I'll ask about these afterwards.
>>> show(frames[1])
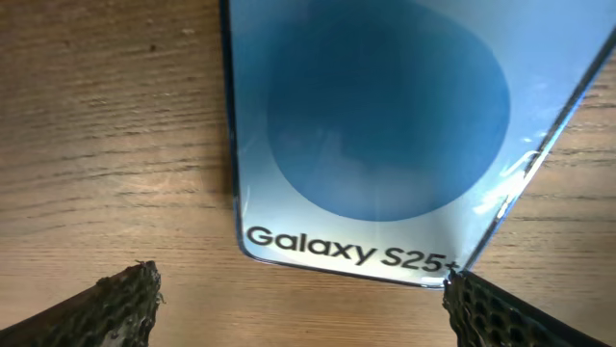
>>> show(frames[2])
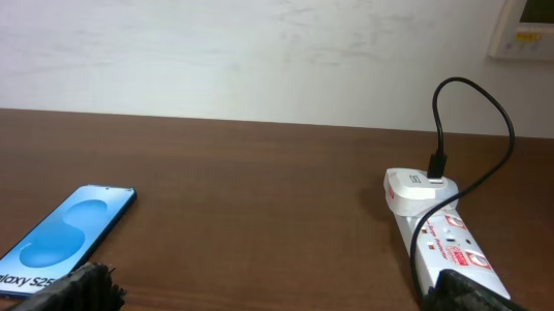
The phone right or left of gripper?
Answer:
Left
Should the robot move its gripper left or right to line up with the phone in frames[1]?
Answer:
Right
